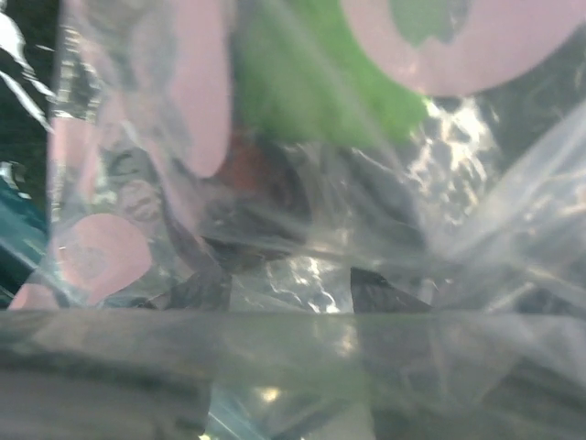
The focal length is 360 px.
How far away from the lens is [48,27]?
159 millimetres

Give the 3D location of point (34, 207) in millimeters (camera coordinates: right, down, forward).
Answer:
(-132, -8, 179)

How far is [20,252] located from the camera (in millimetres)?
184

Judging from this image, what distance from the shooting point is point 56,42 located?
16.2 centimetres

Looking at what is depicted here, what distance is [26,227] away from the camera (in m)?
0.18

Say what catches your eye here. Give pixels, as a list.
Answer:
- green pepper (311, 82)

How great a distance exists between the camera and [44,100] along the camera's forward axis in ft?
0.55

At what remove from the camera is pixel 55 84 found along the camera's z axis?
0.546ft

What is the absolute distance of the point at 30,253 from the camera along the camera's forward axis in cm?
18.5

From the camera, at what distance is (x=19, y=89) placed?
16.4 cm
